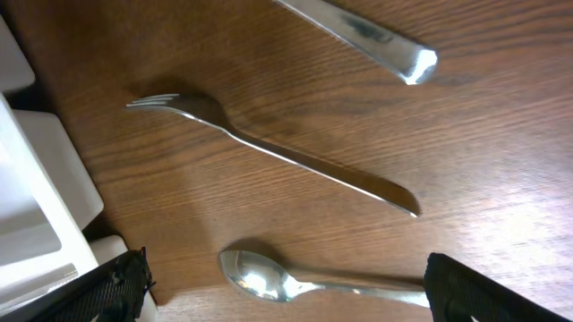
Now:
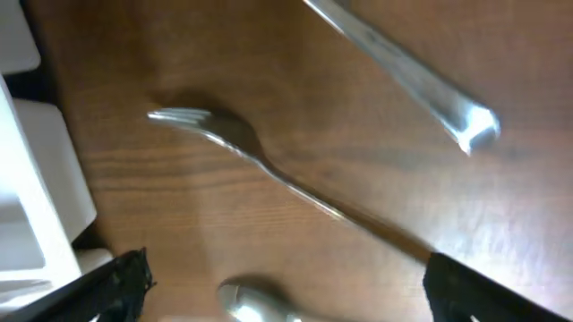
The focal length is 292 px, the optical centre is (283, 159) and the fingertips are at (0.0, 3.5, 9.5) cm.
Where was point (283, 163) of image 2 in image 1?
[249, 128]
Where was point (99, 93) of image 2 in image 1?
[86, 95]
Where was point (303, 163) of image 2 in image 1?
[267, 125]
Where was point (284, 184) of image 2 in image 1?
[253, 148]
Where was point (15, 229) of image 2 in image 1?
[38, 230]
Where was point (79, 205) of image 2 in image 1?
[86, 198]
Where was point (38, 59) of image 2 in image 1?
[32, 75]
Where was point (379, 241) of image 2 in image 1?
[350, 189]
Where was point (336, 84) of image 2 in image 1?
[280, 48]
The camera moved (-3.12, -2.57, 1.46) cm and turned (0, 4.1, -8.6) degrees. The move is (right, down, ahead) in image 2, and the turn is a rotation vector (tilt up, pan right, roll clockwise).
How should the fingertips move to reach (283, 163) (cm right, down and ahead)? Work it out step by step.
In image 1: (249, 128)
Lens distortion: small
Corrected for the turn = (249, 128) rotated by (0, -4.1, 8.6) degrees = (233, 121)
Shift in x = 233 - 283 = -50 px
Pixels from centre = 233 - 283 = -50 px
Depth = (focal length × move right - pixels from centre × move ahead) / shift = (292 × (-3.12) - (-50) × 1.46) / (-50) = (-911.04 - (-73)) / (-50) = -838.04 / (-50) = 16.8 cm
Right of the camera = (x - centre x) × depth / focal length = (283 - 283) × 16.8 / 292 = 0.0 cm
Down from the camera = (y - centre y) × depth / focal length = (163 - 159) × 16.8 / 292 = 0.2 cm
Offset = (right, down, depth) - fingertips = (0.0, 0.2, 16.8) - (0.0, 3.5, 9.5) = (0.0, -3.3, 7.3) cm
If I closed now, would that point be between the fingertips? no
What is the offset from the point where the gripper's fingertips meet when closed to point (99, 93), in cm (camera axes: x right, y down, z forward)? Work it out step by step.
In image 1: (86, 95)
Lens distortion: small
Corrected for the turn = (86, 95) rotated by (0, -4.1, 8.6) degrees = (67, 60)
Shift in y = 60 - 93 = -33 px
Pixels from centre = 60 - 159 = -99 px
Depth = (focal length × move down - pixels from centre × move ahead) / shift = (292 × (-2.57) - (-99) × 1.46) / (-33) = (-750.44 - (-144.54)) / (-33) = -605.9 / (-33) = 18.4 cm
Right of the camera ≈ -11.8 cm
Down from the camera ≈ -4.2 cm
Offset = (right, down, depth) - fingertips = (-11.8, -4.2, 18.4) - (0.0, 3.5, 9.5) = (-11.8, -7.7, 8.9) cm
If I closed now, would that point be between the fingertips? no
